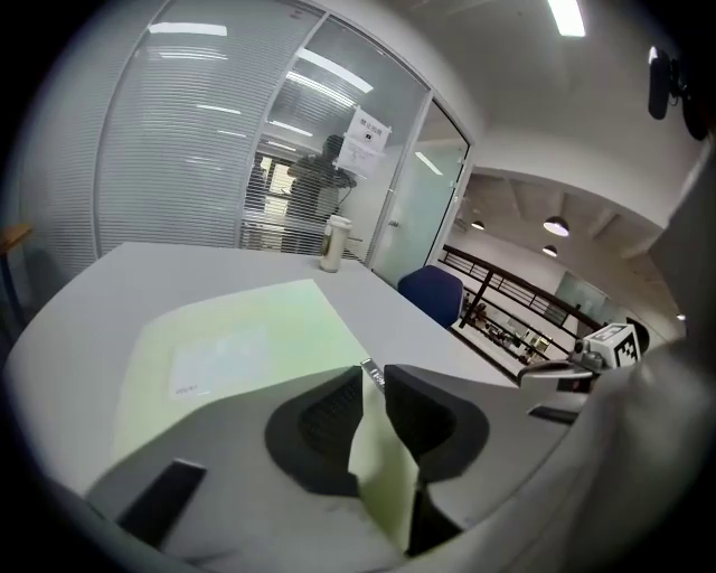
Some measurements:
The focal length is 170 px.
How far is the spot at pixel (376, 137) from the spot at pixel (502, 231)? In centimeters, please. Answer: Just about 383.3 cm.
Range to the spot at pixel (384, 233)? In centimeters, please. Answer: Close to 147.7 cm.
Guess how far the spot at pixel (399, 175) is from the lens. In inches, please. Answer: Somewhere near 50.0 in.
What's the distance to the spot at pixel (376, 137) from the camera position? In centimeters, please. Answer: Estimated at 101.0 cm.
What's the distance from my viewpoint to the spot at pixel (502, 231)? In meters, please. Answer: 3.204 m.
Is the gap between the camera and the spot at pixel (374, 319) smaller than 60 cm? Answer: Yes.
